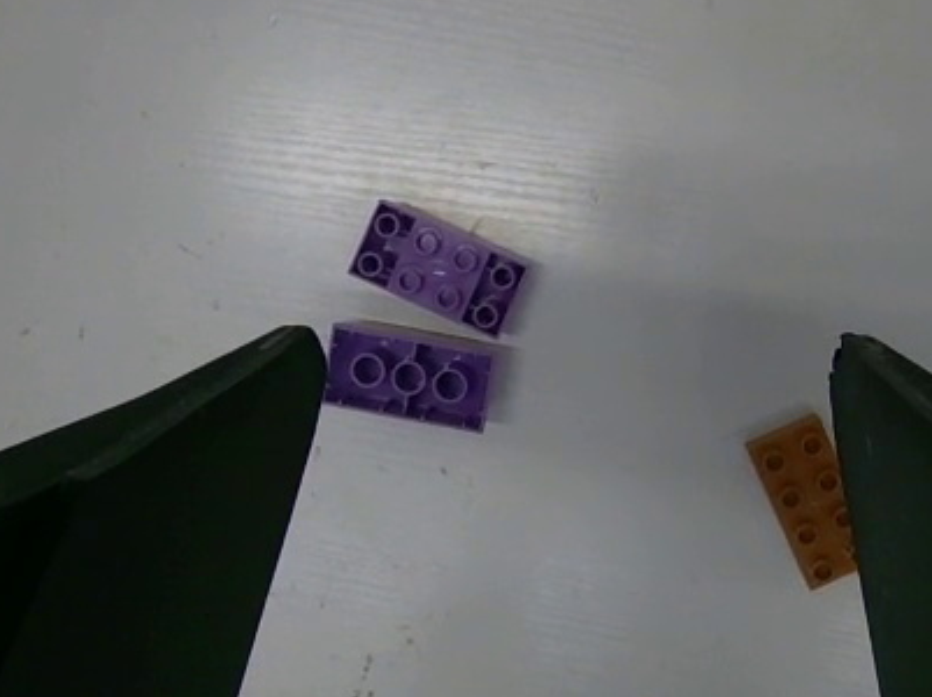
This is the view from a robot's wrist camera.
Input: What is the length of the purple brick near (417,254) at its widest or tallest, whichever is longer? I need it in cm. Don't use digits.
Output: six centimetres
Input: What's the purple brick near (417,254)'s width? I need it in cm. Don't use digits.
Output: three centimetres
